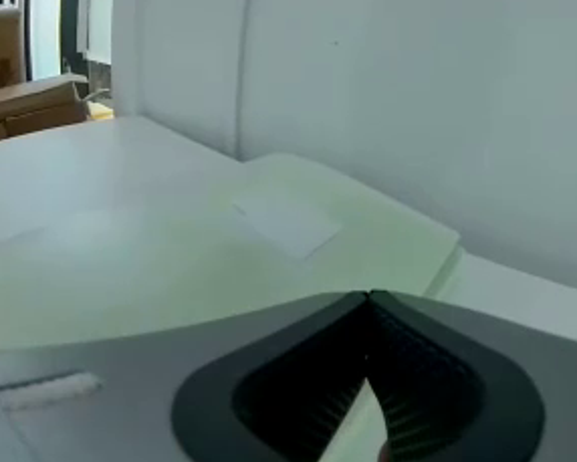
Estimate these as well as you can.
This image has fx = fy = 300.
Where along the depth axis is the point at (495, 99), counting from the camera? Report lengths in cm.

Approx. 30.2 centimetres

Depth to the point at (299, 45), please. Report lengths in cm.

Approx. 40.3 centimetres

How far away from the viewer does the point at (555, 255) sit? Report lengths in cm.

Approx. 36.2 centimetres

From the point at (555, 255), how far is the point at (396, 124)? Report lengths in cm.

Approx. 32.4 centimetres

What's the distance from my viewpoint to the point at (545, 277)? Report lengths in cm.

Approx. 38.9 centimetres

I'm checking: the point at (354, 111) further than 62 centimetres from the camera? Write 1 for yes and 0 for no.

0

